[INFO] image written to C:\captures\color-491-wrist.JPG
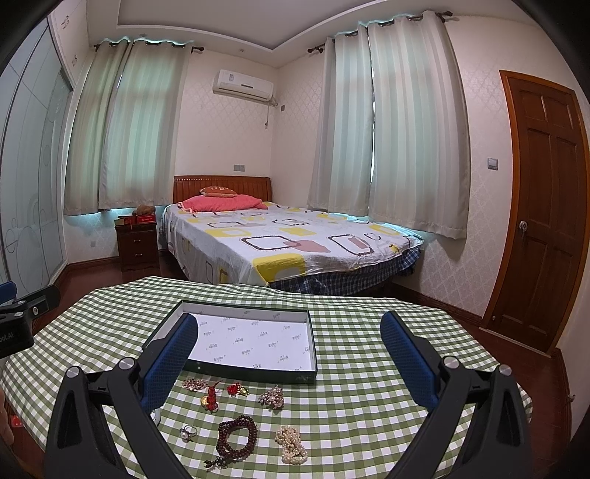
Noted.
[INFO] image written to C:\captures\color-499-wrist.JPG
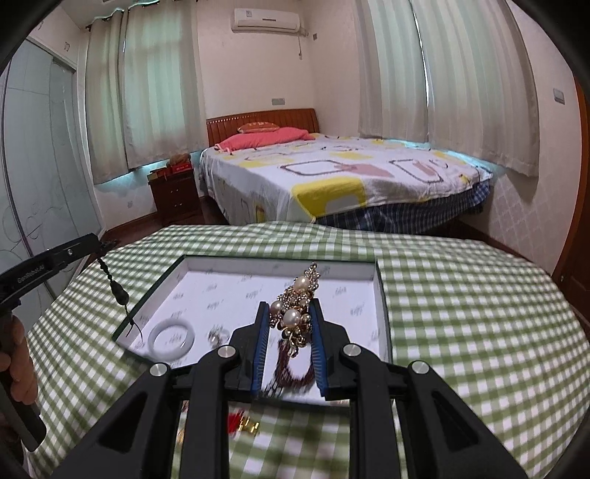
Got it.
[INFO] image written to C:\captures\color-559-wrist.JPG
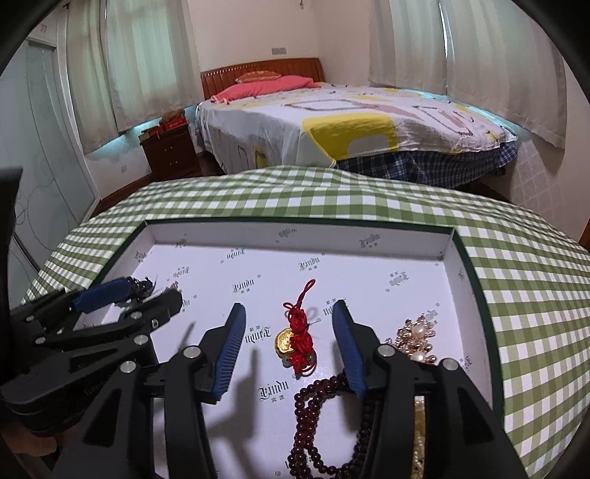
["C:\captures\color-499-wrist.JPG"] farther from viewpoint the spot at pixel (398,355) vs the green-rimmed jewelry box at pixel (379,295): green-rimmed jewelry box at pixel (379,295)
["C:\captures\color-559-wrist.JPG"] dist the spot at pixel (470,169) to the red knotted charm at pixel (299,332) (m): 0.91
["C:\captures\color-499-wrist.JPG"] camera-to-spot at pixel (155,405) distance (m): 0.05
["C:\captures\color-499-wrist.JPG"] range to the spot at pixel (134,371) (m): 0.21
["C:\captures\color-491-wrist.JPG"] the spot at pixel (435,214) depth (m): 1.39
